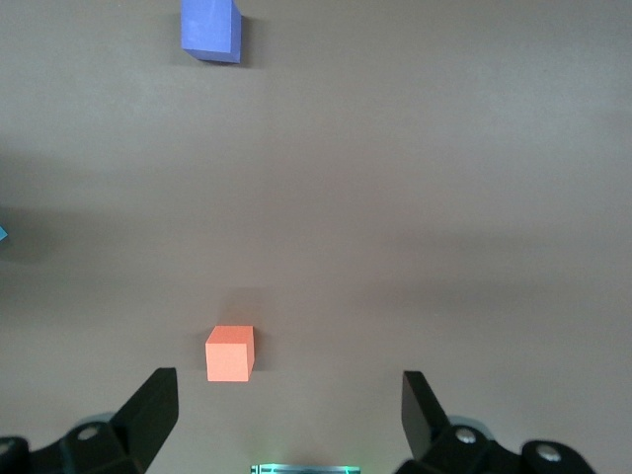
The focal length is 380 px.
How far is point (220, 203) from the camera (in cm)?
56.2
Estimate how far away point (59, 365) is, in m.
0.621
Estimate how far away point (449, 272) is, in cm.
59.1
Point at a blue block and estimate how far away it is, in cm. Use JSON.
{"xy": [211, 22], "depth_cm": 45.2}
